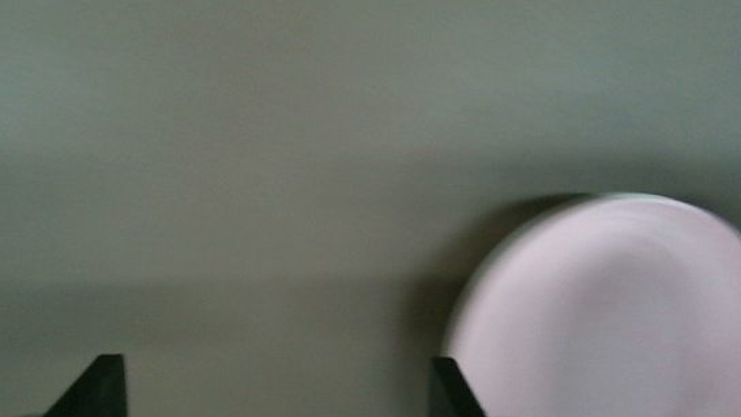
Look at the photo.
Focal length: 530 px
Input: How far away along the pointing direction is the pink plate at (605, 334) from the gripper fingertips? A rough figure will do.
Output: about 14 cm
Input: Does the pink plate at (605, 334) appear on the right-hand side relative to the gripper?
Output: yes
